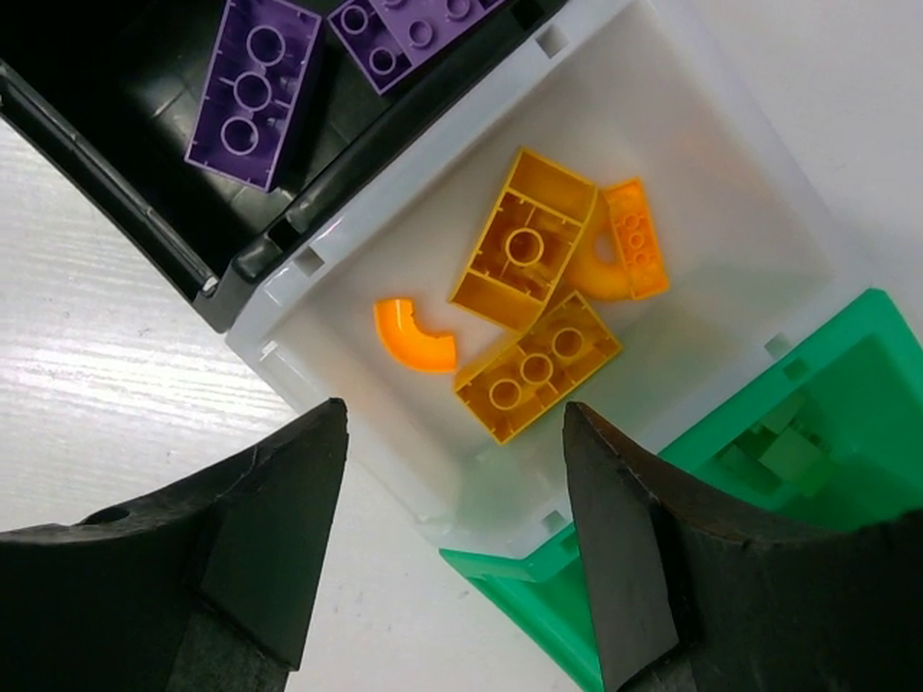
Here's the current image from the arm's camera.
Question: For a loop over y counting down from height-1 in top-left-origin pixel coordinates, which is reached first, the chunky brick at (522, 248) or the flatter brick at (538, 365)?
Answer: the flatter brick

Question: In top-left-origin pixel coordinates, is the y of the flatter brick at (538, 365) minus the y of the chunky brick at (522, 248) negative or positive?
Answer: positive

